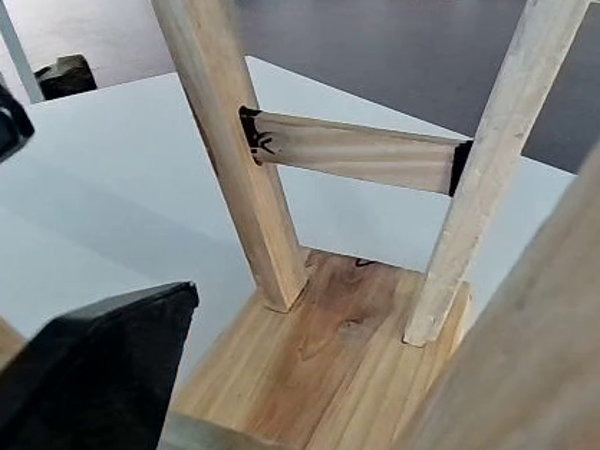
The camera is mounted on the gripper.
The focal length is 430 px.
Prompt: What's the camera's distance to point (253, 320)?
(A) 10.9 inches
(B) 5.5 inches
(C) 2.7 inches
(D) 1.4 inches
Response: A

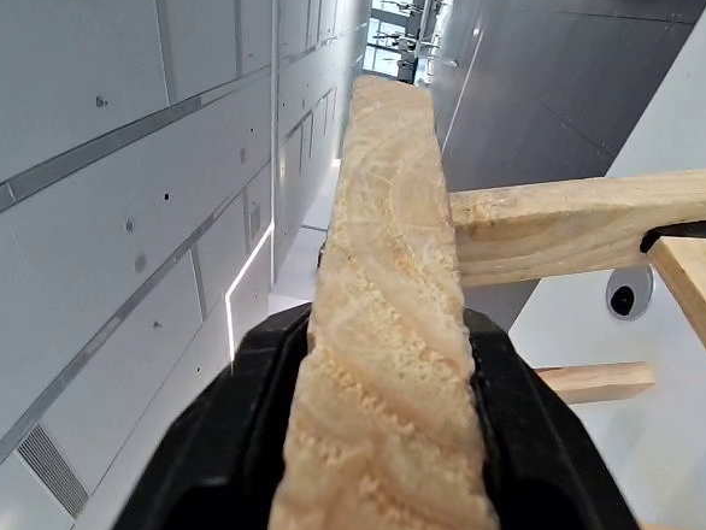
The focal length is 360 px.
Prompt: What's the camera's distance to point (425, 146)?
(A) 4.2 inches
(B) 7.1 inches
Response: A

